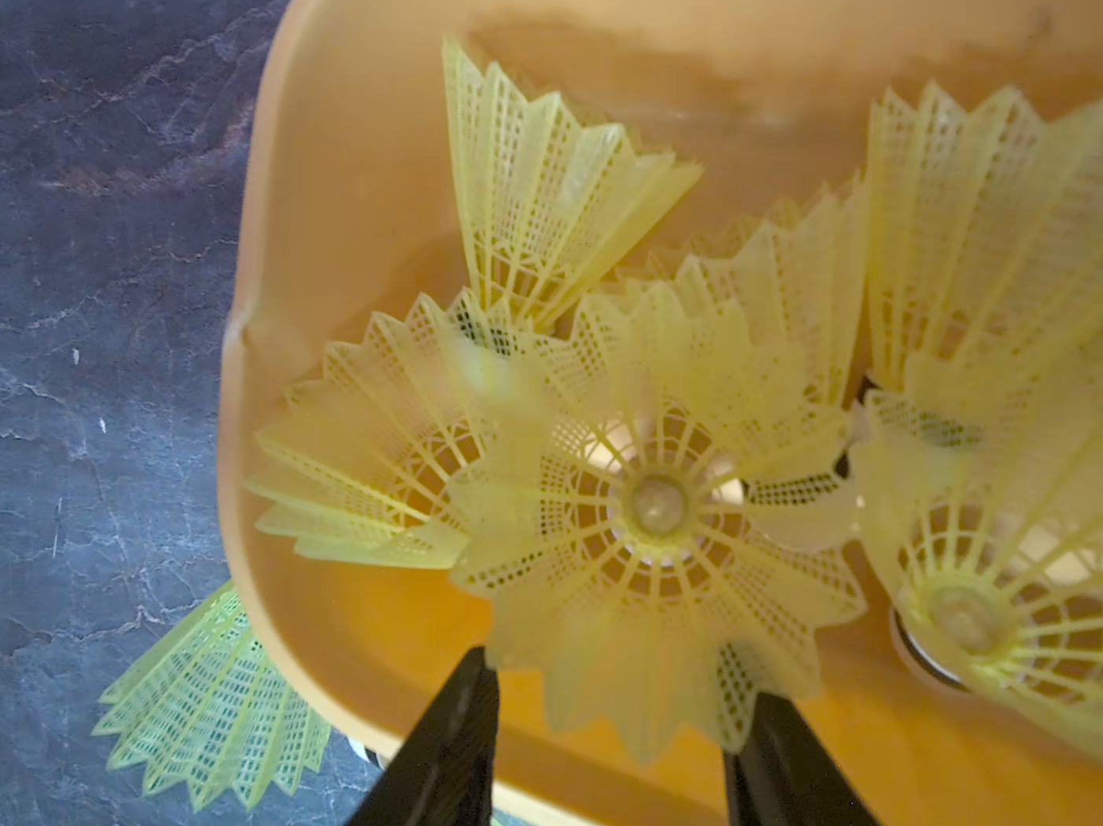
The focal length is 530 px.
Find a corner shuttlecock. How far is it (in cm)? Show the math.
Location: (210, 717)
Endpoints: (151, 649), (257, 802)
Span in pixels = √((257 − 151)² + (802 − 649)²) = 186 px
Real span ≈ 5.1 cm
Distance = focal length × real span / span in pixels = 530 × 5.1 / 186 = 14.5 cm
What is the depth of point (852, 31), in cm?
10.9
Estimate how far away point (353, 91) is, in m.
0.117
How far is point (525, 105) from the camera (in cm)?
10.2
